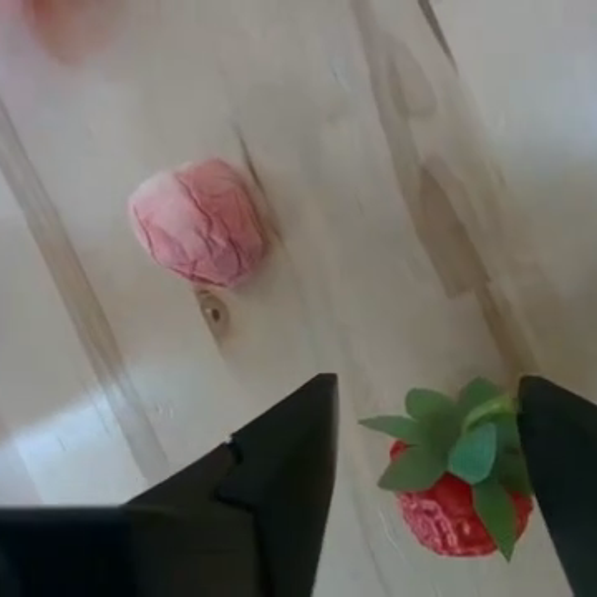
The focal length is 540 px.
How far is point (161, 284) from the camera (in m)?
0.151
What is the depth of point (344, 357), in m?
0.139
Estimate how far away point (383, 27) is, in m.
0.124
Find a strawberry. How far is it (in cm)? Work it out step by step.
Position in the image: (455, 475)
Edges: (434, 392), (463, 555)
Apparent size = sqrt((463 - 434)^2 + (555 - 392)^2) = 166 px
Physical size ≈ 3.5 cm
Distance from the camera = focal length * physical size / apparent size = 540 * 3.5 / 166 = 11.4 cm
